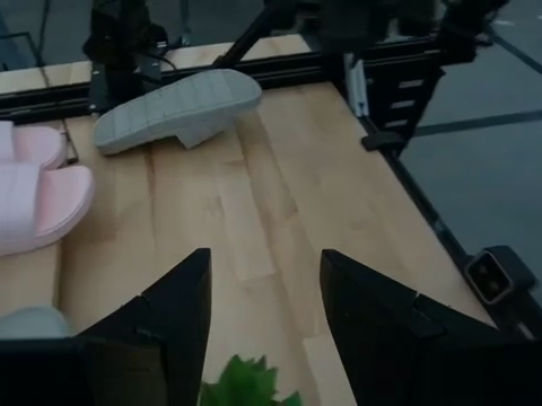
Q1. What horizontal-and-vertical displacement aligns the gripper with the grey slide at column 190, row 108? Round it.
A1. To face the grey slide at column 190, row 108 head-on, the hand should translate 3in left and 0in up.

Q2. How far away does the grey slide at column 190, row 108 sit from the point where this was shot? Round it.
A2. The z-distance from the camera to the grey slide at column 190, row 108 is 20in.

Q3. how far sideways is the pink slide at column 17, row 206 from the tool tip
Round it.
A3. The left/right displacement of the pink slide at column 17, row 206 relative to the tool tip is 9in left.

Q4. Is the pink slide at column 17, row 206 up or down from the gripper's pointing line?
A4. In the gripper's frame, the vertical direction toward the pink slide at column 17, row 206 is down.

